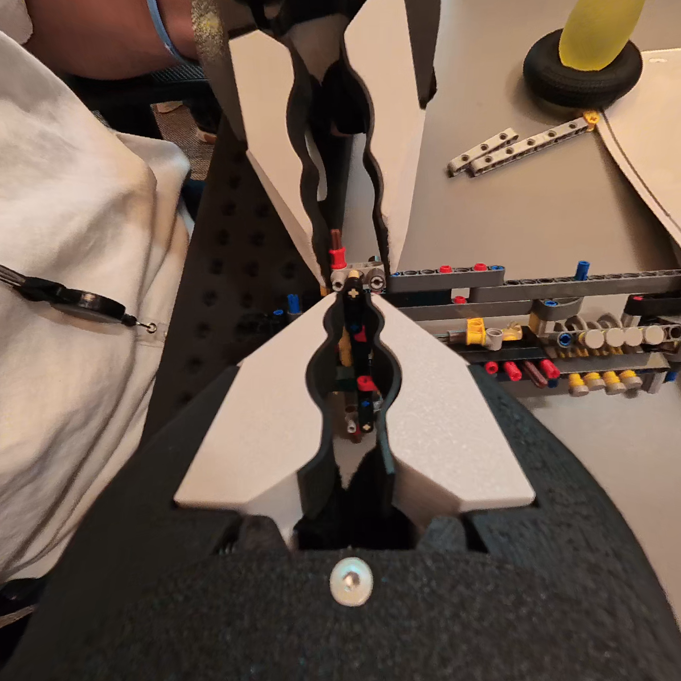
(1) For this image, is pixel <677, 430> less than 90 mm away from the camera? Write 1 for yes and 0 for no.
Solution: 0
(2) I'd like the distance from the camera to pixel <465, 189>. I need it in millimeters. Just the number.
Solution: 246
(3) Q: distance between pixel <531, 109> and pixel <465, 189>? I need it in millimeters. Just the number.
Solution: 87
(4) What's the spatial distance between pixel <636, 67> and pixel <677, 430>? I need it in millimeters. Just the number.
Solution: 236
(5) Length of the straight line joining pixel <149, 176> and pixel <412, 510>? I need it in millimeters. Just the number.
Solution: 287
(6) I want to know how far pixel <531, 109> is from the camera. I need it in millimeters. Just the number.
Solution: 257
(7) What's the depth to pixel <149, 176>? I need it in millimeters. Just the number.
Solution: 264
